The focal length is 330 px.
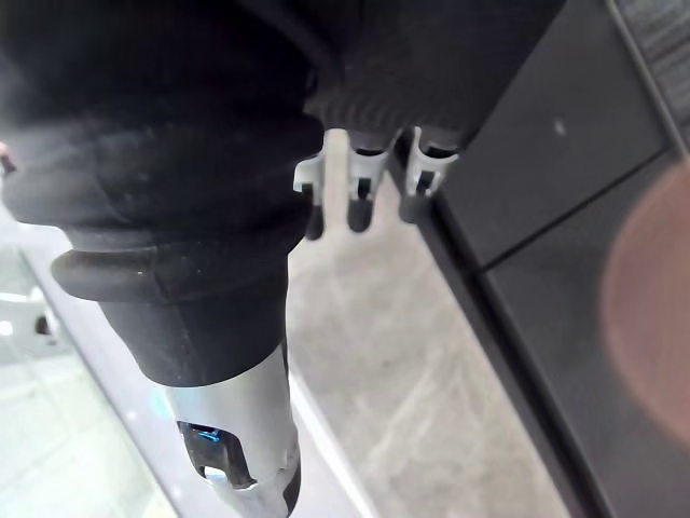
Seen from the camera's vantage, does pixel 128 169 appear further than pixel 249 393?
No

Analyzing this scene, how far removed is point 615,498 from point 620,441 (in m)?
0.054

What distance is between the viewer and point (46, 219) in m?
0.049

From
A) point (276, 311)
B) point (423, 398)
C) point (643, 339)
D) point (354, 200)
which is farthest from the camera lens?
point (643, 339)

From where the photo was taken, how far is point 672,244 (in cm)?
37.9

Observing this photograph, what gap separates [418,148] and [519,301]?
9.33 inches

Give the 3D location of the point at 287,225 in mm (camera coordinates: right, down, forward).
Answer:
(-9, -9, 63)

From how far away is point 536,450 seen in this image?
29.5cm

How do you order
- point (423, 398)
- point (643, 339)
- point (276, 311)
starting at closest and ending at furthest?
point (276, 311) → point (423, 398) → point (643, 339)

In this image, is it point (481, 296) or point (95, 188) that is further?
point (481, 296)

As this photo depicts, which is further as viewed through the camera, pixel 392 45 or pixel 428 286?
pixel 428 286

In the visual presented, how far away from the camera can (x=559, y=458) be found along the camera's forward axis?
300 millimetres

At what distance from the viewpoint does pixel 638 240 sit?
36.3 centimetres

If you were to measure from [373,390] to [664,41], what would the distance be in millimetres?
688

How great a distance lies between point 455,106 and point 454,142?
0.037m

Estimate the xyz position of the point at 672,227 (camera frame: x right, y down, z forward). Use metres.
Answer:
(0.402, -0.054, 0.383)

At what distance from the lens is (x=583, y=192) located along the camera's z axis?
350mm

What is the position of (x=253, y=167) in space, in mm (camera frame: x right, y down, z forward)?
(-13, -17, 52)

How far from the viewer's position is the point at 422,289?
282mm

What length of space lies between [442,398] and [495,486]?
9.0cm

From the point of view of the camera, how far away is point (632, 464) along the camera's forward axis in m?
0.324

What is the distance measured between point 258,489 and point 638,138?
21.06 inches

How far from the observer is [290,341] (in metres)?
0.247
